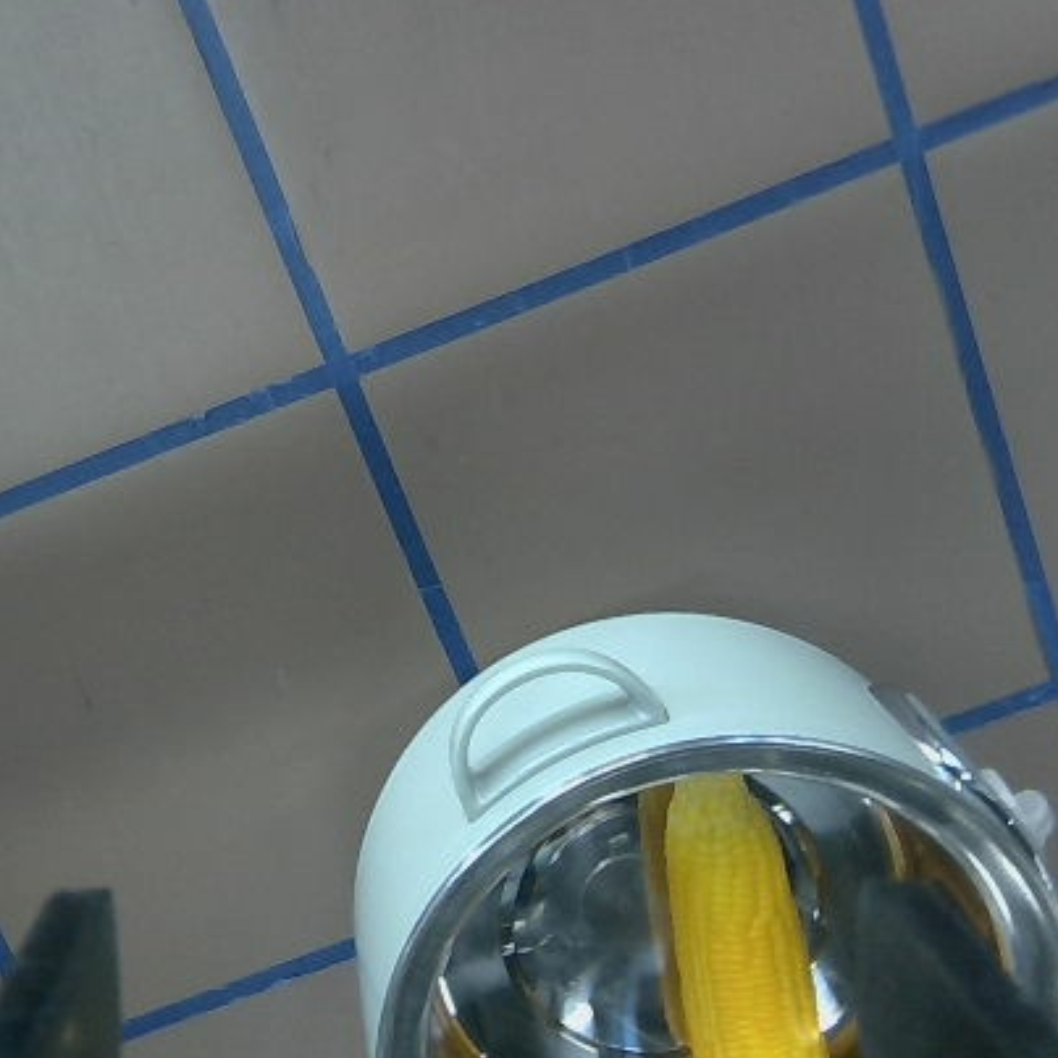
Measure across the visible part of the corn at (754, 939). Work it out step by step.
Real size ≈ 4.7 cm
Opposite edges: (676, 956), (802, 930)
Size in the image = √((802 − 676)² + (956 − 930)²) = 129 px
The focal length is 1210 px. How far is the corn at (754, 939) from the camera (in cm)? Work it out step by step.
Depth = focal length × real size ÷ size in the image = 1210 × 4.7 ÷ 129 = 44.1 cm
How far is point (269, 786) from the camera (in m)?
0.519
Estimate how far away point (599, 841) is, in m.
0.481
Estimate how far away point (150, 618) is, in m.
0.502
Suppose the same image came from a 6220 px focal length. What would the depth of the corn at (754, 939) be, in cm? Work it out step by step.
Depth = focal length × real size ÷ size in the image = 6220 × 4.7 ÷ 129 = 226.6 cm
